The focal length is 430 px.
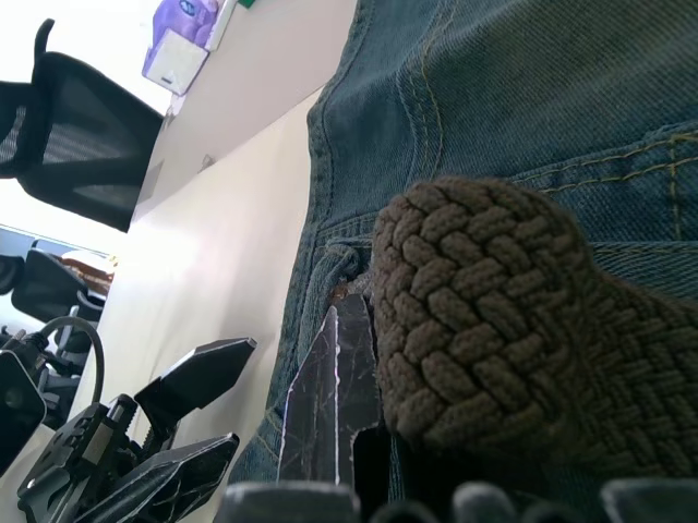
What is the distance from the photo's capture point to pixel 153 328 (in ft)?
1.320

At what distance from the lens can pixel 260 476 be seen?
171 mm

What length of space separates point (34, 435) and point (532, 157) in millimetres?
247

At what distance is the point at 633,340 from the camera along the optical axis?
2.71 inches

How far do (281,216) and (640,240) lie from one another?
0.625ft

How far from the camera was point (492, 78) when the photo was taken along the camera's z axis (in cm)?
13.6

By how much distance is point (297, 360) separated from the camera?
181 millimetres

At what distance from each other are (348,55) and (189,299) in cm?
22.4

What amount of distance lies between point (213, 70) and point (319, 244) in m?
0.452

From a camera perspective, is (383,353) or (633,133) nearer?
(383,353)

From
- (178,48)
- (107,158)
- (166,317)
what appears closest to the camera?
(166,317)

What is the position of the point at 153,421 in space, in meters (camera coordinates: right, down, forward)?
(-0.104, 0.086, 0.226)

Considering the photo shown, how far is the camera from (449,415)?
6.0cm

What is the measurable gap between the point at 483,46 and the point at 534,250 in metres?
0.103

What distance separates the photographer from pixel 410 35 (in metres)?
0.185

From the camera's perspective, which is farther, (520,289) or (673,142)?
(673,142)

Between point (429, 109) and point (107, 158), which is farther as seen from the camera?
point (107, 158)

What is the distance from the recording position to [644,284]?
0.091 m

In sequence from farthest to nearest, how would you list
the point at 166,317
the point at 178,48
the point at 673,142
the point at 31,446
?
the point at 178,48, the point at 166,317, the point at 31,446, the point at 673,142

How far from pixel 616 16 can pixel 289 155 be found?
19.2 centimetres

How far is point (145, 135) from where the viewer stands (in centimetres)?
93.4

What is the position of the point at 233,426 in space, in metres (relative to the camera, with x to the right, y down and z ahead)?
(-0.061, 0.087, 0.223)

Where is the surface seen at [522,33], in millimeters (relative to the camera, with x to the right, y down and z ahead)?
(53, -69, 129)
